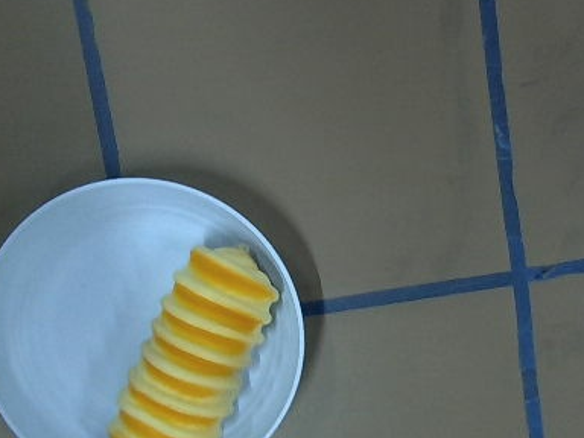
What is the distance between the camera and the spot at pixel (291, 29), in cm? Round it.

45 cm.

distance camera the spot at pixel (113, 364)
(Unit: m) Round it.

0.48 m.

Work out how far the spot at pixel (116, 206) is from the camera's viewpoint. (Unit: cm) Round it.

46 cm.

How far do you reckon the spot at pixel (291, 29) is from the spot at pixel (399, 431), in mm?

273 mm.

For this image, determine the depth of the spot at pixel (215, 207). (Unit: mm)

439 mm.

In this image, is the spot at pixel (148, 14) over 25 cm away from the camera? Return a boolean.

True

